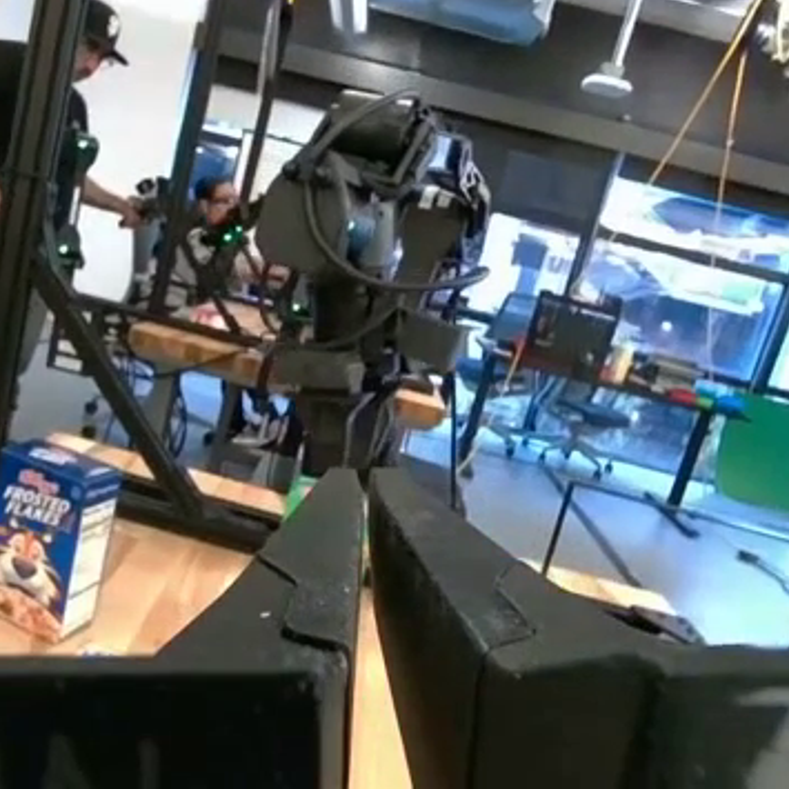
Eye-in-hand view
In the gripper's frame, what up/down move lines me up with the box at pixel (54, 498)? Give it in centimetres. You'd move 18.7 centimeters down.
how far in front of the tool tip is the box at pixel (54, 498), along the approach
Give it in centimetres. 32.7 centimeters forward.
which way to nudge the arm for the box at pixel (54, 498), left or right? From what I can see, left.
